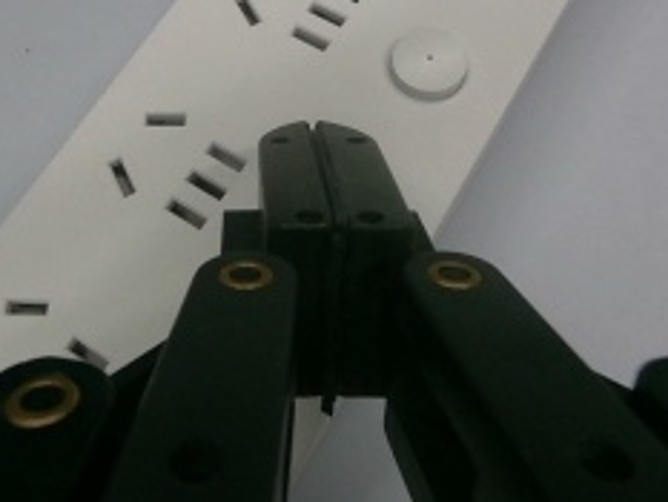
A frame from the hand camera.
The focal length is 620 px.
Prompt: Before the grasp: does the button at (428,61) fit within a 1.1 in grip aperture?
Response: Yep.

